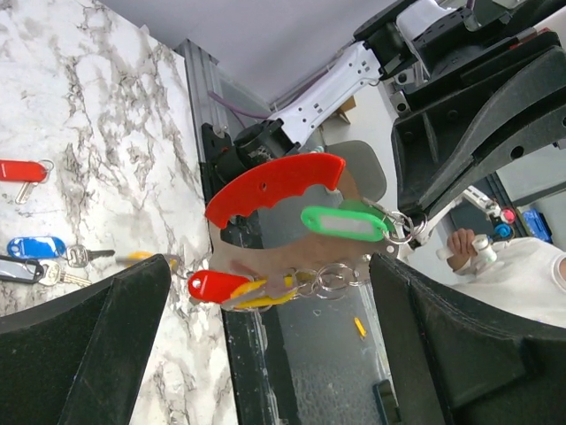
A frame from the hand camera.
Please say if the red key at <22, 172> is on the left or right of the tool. Left.
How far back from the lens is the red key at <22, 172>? Roughly 34.9 cm.
